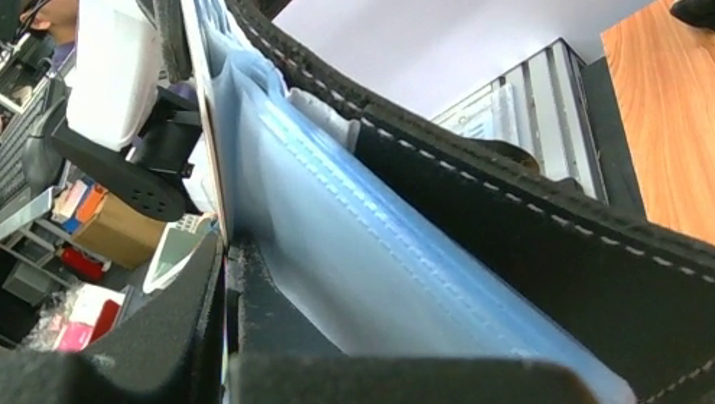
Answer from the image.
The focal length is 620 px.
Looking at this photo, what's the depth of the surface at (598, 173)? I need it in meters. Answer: 0.580
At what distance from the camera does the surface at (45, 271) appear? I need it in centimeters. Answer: 492.7
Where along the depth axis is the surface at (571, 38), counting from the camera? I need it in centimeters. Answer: 70.8
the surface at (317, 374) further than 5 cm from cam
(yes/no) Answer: no
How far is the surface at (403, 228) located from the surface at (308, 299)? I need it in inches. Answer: 1.2
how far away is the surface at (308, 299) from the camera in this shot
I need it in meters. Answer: 0.113
